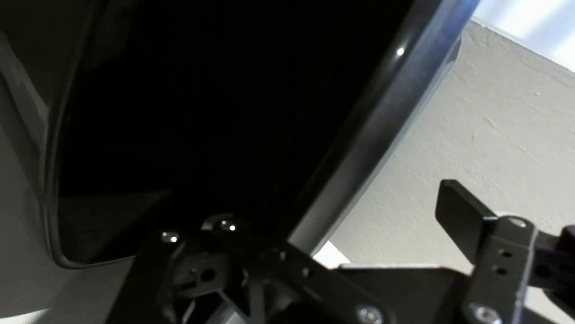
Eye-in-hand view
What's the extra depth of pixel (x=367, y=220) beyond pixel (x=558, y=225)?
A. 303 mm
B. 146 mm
B. 146 mm
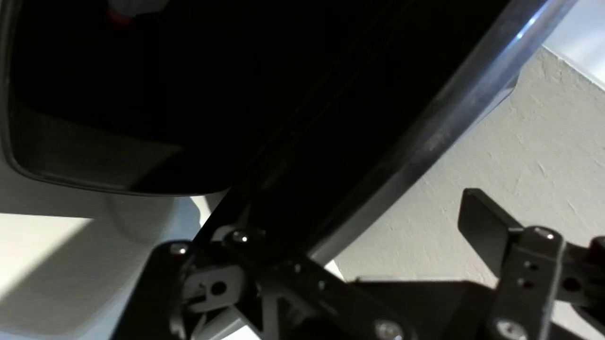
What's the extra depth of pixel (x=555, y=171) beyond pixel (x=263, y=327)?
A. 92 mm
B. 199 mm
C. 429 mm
C. 429 mm
